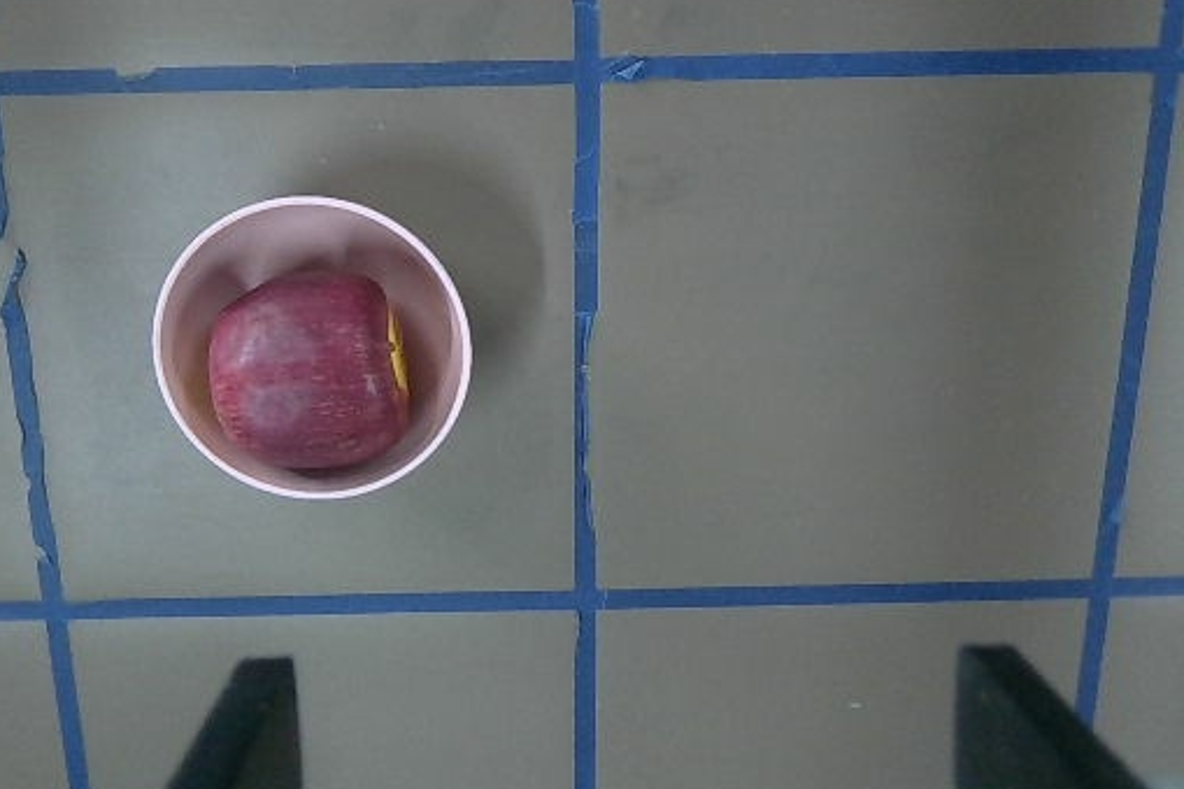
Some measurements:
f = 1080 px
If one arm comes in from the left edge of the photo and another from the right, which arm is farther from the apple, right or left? Right.
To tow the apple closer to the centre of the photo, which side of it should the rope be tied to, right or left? Right.
